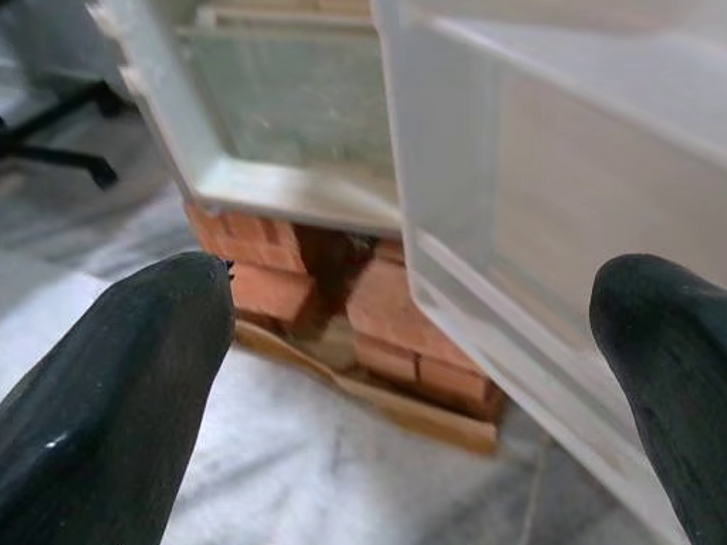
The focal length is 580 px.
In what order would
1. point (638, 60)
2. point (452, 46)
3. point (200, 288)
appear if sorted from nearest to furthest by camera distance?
point (200, 288), point (638, 60), point (452, 46)

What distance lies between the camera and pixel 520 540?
0.75 m

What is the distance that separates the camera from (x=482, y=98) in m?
0.42

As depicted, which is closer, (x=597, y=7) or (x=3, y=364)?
(x=597, y=7)

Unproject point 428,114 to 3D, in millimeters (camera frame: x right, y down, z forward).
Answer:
(50, -124, 449)

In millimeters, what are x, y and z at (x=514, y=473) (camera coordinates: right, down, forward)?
(207, 276, 800)

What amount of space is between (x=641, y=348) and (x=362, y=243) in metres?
0.94

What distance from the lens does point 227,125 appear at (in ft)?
2.87

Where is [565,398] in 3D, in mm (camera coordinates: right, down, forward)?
(179, 112, 514)

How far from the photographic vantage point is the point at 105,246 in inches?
46.88

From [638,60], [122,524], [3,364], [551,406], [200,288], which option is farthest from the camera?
[3,364]

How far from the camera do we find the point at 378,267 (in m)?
0.82

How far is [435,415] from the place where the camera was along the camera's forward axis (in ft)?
2.68

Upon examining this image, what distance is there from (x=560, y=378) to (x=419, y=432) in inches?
14.37

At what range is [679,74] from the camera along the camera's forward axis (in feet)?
0.95

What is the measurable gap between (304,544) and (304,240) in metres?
0.44

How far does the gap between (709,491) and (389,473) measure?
793mm

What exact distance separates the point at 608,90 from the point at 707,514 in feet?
0.91

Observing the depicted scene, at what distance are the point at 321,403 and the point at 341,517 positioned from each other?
171mm

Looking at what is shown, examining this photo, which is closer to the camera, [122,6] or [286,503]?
[122,6]

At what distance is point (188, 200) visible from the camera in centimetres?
93.5

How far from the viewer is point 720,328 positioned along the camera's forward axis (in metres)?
0.07

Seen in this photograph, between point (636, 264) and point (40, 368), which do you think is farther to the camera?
point (636, 264)
